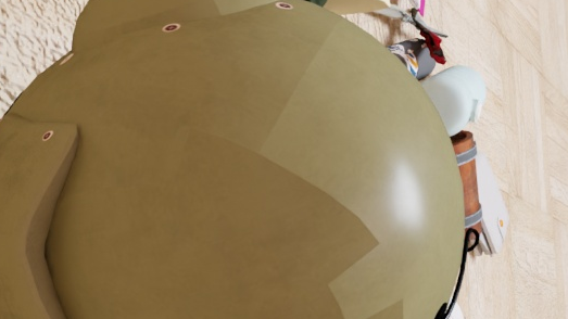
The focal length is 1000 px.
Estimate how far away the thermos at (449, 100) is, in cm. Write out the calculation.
Edges: (445, 68), (473, 121)
Actual size across the line of sight: about 6.7 cm
Size in pixels = sqrt((473 - 445)^2 + (121 - 68)^2) = 60 px
Distance = focal length * actual size / size in pixels = 1000 * 6.7 / 60 = 111.7 cm
